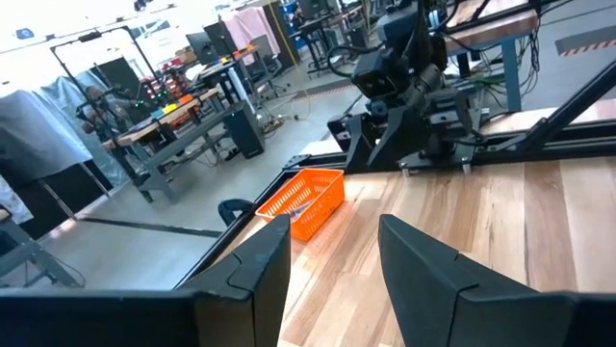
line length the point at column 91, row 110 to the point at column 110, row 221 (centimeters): 137.0
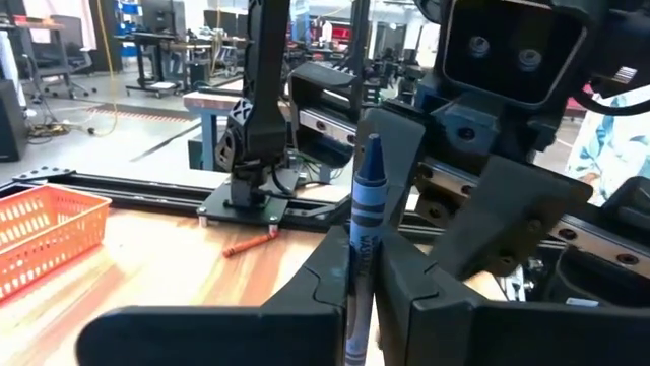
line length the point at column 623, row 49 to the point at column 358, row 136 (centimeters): 9.9
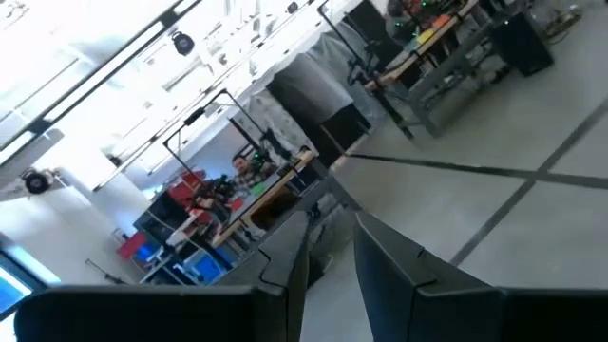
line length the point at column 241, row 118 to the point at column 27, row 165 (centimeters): 275.1
